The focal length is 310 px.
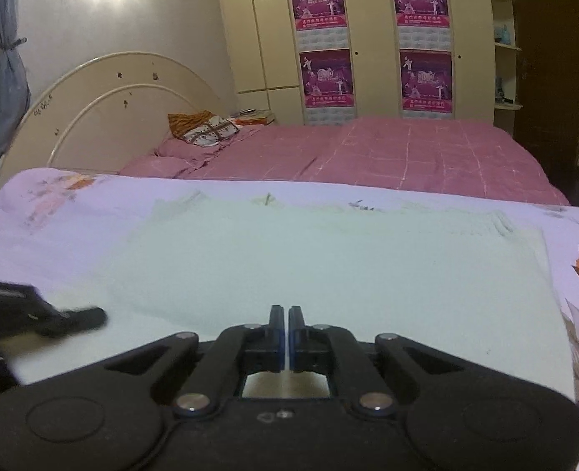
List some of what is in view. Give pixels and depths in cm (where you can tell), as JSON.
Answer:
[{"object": "cream wardrobe", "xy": [373, 39], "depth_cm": 184.0}, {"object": "curtain", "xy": [6, 51]}, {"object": "pillow", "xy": [205, 132], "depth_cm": 169.1}, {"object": "pink checked bed", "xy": [376, 156], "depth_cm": 113.8}, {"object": "dark door", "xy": [544, 59]}, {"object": "lilac floral sheet", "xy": [64, 223], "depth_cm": 37.3}]

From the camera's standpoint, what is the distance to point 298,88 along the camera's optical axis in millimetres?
2227

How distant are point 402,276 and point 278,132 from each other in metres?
1.754

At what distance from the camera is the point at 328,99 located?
221.1cm

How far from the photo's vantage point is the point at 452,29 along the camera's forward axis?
5.235 feet

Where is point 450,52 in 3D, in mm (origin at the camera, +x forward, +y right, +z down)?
(1704, 1132, -1293)

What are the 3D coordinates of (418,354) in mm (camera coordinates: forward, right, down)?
(76, 35, 33)

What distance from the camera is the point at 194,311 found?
18.3cm

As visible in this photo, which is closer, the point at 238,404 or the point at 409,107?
the point at 238,404

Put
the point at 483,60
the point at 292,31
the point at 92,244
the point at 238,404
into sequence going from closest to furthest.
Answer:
the point at 238,404 < the point at 92,244 < the point at 483,60 < the point at 292,31

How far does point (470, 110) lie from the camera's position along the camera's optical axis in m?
1.889

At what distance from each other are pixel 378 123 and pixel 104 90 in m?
1.431

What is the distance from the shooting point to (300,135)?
1658mm

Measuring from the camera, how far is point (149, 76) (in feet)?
4.799

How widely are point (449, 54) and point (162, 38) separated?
1.919 meters

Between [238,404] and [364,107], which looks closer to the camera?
[238,404]

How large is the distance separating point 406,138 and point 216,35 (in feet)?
5.636

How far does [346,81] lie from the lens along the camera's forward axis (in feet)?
6.843
